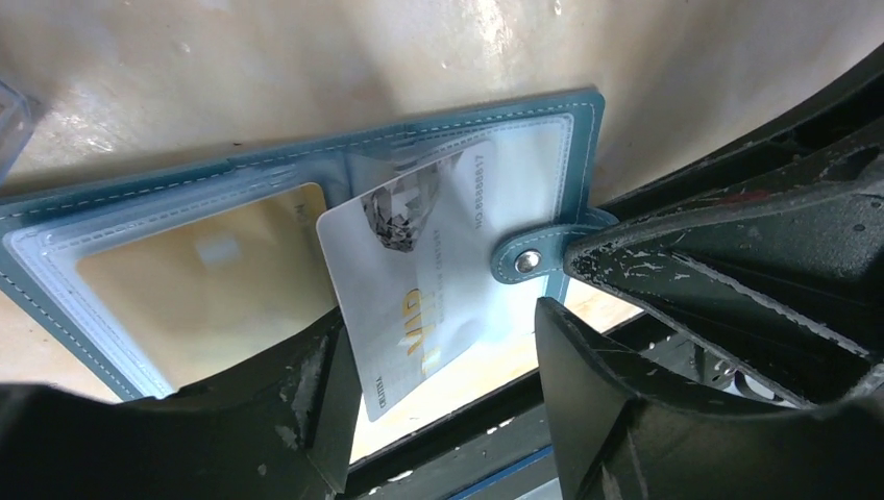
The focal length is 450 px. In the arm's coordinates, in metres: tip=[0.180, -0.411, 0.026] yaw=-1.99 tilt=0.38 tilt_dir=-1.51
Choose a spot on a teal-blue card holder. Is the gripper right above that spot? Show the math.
Teal-blue card holder: at (584, 116)
Where the gripper would land: (449, 307)
Offset right in the image ~ 0.043 m
Offset up in the image ~ 0.058 m
Image right, in the arm's axes = (cos(yaw), sin(yaw)) = (cos(-1.99), sin(-1.99)) = (-0.407, -0.913)
Image up, in the arm's axes = (-sin(yaw), cos(yaw)) = (0.913, -0.407)
Move = offset right * image right + offset up * image up = 0.043 * (-0.407, -0.913) + 0.058 * (0.913, -0.407) = (0.035, -0.063) m
New position = tip + move = (0.180, -0.411) + (0.035, -0.063) = (0.215, -0.474) m
Distance to move = sqrt(0.035**2 + (-0.063)**2) = 0.072 m
Lined up (within 0.02 m)? 0.072 >= 0.02, so no
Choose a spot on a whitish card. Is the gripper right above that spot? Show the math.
Whitish card: at (417, 261)
Where the gripper would land: (449, 307)
Offset right in the image ~ -0.010 m
Offset up in the image ~ 0.026 m
Image right, in the arm's axes = (cos(yaw), sin(yaw)) = (cos(-1.99), sin(-1.99)) = (-0.407, -0.913)
Image up, in the arm's axes = (-sin(yaw), cos(yaw)) = (0.913, -0.407)
Move = offset right * image right + offset up * image up = -0.010 * (-0.407, -0.913) + 0.026 * (0.913, -0.407) = (0.028, -0.001) m
New position = tip + move = (0.180, -0.411) + (0.028, -0.001) = (0.208, -0.412) m
Distance to move = sqrt(0.028**2 + (-0.001)**2) = 0.028 m
Lined up (within 0.02 m)? 0.028 >= 0.02, so no
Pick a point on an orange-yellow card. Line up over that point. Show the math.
Orange-yellow card: at (209, 282)
Where the gripper would land: (449, 307)
Offset right in the image ~ -0.067 m
Offset up in the image ~ 0.025 m
Image right, in the arm's axes = (cos(yaw), sin(yaw)) = (cos(-1.99), sin(-1.99)) = (-0.407, -0.913)
Image up, in the arm's axes = (-sin(yaw), cos(yaw)) = (0.913, -0.407)
Move = offset right * image right + offset up * image up = -0.067 * (-0.407, -0.913) + 0.025 * (0.913, -0.407) = (0.050, 0.051) m
New position = tip + move = (0.180, -0.411) + (0.050, 0.051) = (0.230, -0.360) m
Distance to move = sqrt(0.050**2 + 0.051**2) = 0.071 m
Already lined up (within 0.02 m)? 0.071 >= 0.02, so no
